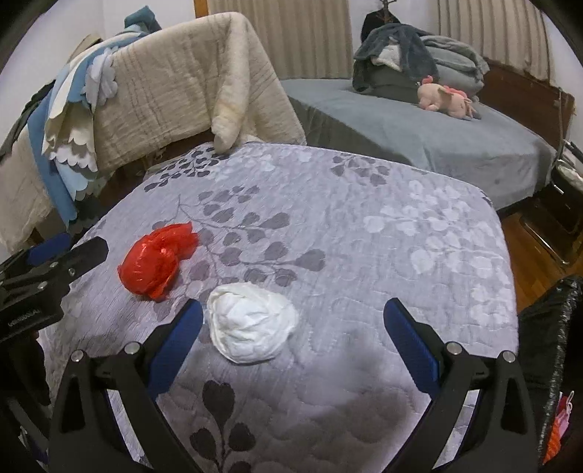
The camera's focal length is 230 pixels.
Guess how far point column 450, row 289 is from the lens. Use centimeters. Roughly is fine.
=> approximately 15 centimeters
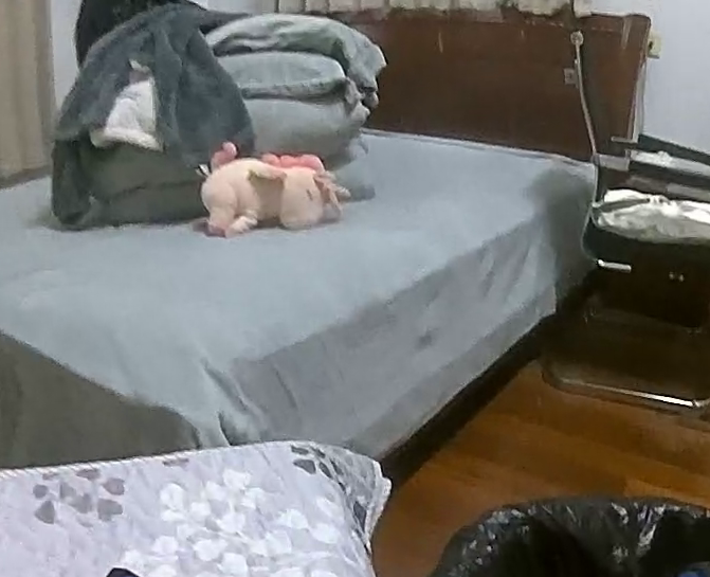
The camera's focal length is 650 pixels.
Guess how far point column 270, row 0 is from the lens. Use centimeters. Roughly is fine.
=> approximately 290 centimeters
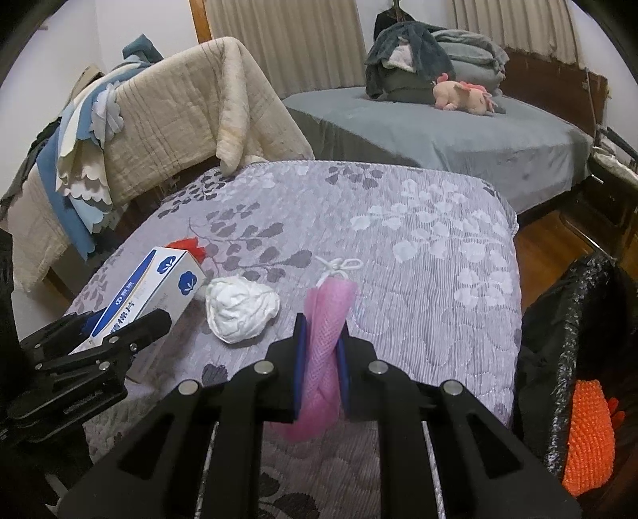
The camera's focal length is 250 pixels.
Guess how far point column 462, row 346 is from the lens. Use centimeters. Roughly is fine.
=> approximately 14 centimeters
